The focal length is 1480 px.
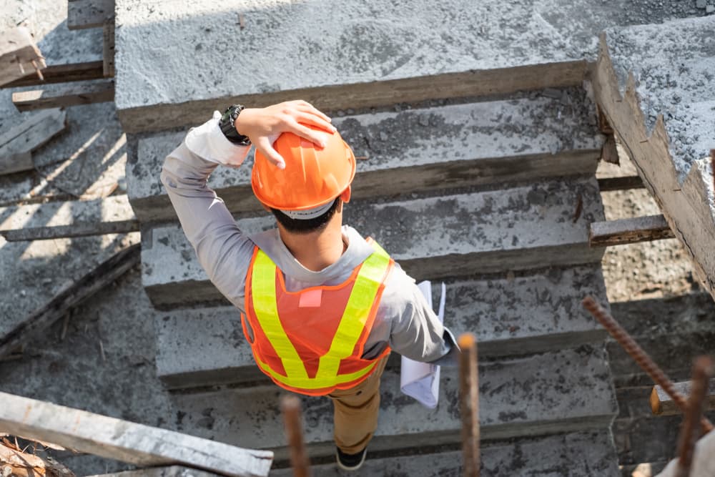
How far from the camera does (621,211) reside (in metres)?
11.8

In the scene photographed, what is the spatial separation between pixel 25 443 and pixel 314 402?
7.44 feet

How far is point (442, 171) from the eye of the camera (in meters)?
8.42

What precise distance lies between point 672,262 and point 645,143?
14.6ft

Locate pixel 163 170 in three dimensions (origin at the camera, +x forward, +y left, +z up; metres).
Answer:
(5.90, 0.77, 0.27)

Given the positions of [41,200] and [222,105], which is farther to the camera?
[41,200]

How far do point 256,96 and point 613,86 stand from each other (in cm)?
196

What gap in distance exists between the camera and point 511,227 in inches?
336

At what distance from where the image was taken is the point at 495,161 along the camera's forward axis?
8.32 metres

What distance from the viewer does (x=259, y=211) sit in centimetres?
873

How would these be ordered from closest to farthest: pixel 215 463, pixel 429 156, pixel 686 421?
pixel 686 421 < pixel 215 463 < pixel 429 156

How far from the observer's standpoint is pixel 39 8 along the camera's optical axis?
13.1m

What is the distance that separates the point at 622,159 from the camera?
488 inches

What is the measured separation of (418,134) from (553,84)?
838 mm

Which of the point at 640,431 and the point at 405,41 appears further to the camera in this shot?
the point at 640,431

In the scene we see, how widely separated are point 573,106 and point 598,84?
0.30 metres

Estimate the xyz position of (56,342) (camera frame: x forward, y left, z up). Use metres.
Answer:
(10.81, 2.20, -0.76)

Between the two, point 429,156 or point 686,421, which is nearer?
point 686,421

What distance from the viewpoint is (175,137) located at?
340 inches

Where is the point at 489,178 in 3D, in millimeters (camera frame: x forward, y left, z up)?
(8672, -773, 352)

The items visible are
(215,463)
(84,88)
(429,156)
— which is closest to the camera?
(215,463)

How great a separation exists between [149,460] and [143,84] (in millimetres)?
4097

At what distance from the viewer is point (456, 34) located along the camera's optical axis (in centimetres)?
845
